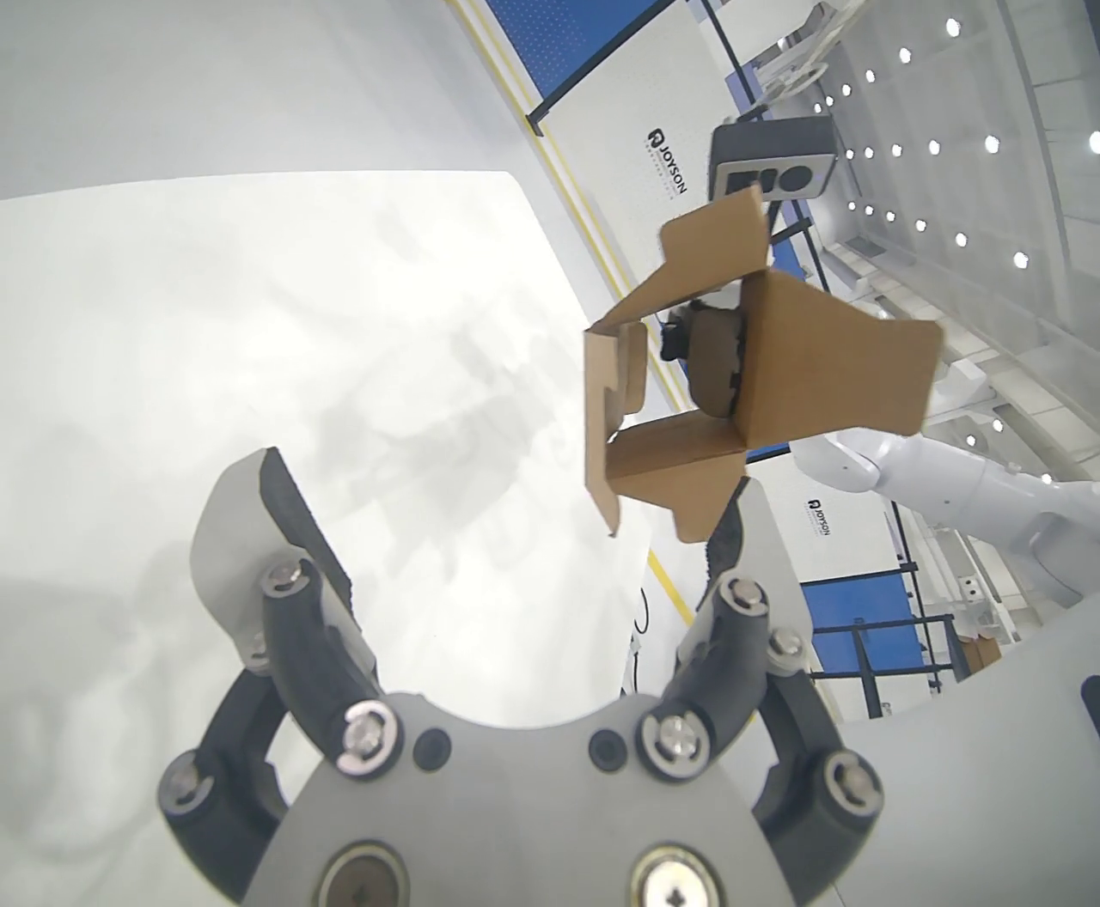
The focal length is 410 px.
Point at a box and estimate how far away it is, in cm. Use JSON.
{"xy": [822, 367], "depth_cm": 14.8}
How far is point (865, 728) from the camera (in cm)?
42.2
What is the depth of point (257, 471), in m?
0.094
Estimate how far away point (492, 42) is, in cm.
248.8
